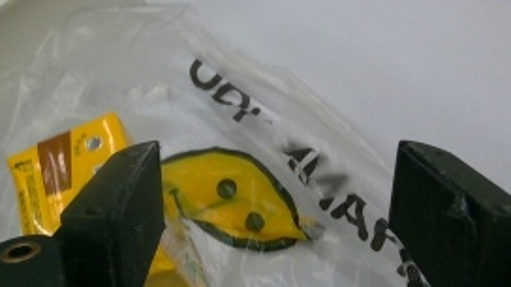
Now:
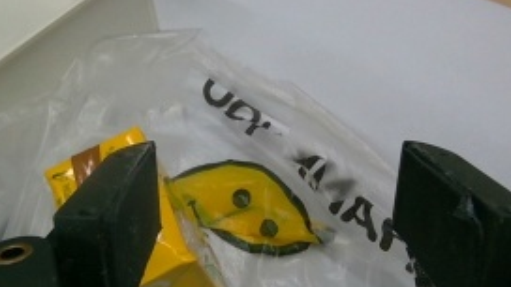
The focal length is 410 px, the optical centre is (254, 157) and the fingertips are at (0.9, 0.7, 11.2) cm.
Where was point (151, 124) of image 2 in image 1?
[132, 105]
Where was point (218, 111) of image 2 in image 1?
[205, 94]
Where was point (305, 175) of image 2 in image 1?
[295, 167]
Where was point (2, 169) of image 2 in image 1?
out of view
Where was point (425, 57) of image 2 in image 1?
[425, 46]
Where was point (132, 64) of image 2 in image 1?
[114, 39]
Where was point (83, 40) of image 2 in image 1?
[60, 9]
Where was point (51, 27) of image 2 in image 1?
out of view
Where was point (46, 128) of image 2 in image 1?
[16, 106]
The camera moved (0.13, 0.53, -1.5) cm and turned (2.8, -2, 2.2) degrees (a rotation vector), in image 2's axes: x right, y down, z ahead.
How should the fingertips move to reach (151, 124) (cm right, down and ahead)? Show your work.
Same point in image 1: (132, 105)
Lens distortion: small
With the camera's turn undone = (132, 105) rotated by (-2.8, 2, -2.2) degrees = (146, 130)
Shift in y = 130 - 124 = 6 px, too small to triangulate
Depth by eye ≈ 29.5 cm
Right of the camera = (x - centre x) × depth / focal length = (151 - 254) × 29.5 / 410 = -7.4 cm
Down from the camera = (y - centre y) × depth / focal length = (124 - 157) × 29.5 / 410 = -2.4 cm
From the fingertips = (right, down, depth) - fingertips = (-7.4, -2.4, 29.5) - (0.9, 0.7, 11.2) = (-8.3, -3.1, 18.3) cm
Is that point where the fingertips would close? no
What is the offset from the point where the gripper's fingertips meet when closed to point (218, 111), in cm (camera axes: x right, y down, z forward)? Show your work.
Same point in image 1: (205, 94)
Lens distortion: small
With the camera's turn undone = (205, 94) rotated by (-2.8, 2, -2.2) degrees = (218, 116)
Shift in y = 116 - 111 = 5 px, too small to triangulate
Depth by eye ≈ 29.8 cm
Right of the camera = (x - centre x) × depth / focal length = (218 - 254) × 29.8 / 410 = -2.6 cm
Down from the camera = (y - centre y) × depth / focal length = (111 - 157) × 29.8 / 410 = -3.3 cm
From the fingertips = (right, down, depth) - fingertips = (-2.6, -3.3, 29.8) - (0.9, 0.7, 11.2) = (-3.5, -4.0, 18.6) cm
Is that point where the fingertips would close? no
